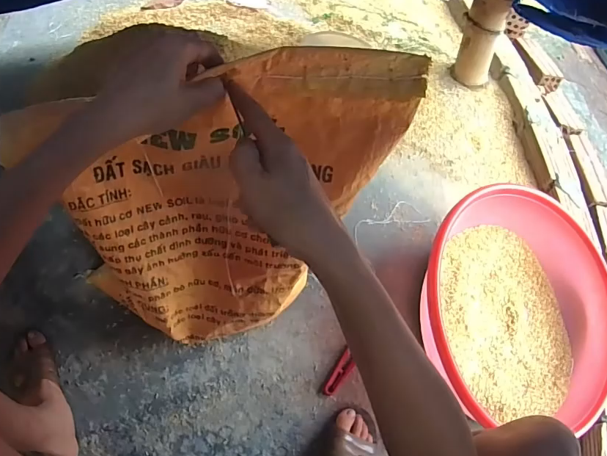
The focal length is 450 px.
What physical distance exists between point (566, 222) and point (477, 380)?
36.1cm

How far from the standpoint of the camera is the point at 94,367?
2.058 feet

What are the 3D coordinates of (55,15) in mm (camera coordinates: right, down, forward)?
(-610, -596, 971)

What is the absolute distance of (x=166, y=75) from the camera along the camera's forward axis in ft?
0.96

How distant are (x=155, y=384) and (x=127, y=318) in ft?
0.38

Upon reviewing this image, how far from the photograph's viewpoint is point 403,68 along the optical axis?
1.283 feet

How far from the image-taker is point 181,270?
545 mm

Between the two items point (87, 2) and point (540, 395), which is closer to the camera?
point (540, 395)

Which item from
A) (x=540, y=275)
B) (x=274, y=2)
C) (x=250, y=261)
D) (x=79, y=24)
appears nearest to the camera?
(x=250, y=261)

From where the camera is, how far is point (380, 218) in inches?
33.81

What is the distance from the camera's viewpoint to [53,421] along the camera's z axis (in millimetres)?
493

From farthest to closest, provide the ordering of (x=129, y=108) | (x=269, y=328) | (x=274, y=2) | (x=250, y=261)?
(x=274, y=2) > (x=269, y=328) > (x=250, y=261) > (x=129, y=108)

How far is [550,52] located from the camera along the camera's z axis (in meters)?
1.32

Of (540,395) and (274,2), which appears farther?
(274,2)

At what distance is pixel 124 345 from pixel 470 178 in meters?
0.78

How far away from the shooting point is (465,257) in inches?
31.93

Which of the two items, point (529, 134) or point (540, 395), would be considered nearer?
point (540, 395)

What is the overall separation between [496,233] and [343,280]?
66.8cm

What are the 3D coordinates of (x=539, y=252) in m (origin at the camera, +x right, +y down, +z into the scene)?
(0.505, 0.032, 0.865)

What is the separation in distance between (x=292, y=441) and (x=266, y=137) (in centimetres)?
51.8

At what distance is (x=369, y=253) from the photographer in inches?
32.62

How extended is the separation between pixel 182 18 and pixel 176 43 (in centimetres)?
82.4

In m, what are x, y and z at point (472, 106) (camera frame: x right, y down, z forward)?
(0.434, -0.313, 1.060)
